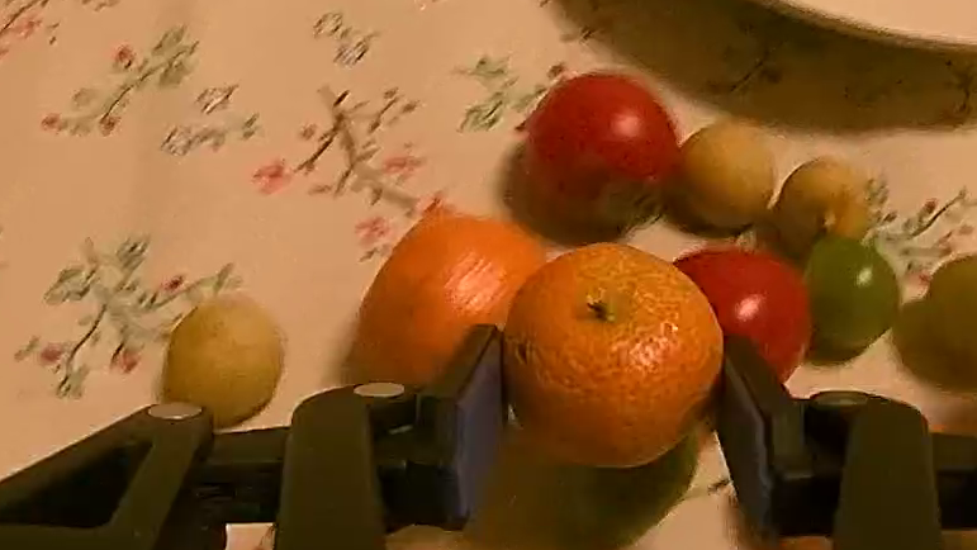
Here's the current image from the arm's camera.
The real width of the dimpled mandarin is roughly 0.034 metres.
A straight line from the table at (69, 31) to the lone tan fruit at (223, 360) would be 0.152 metres long.
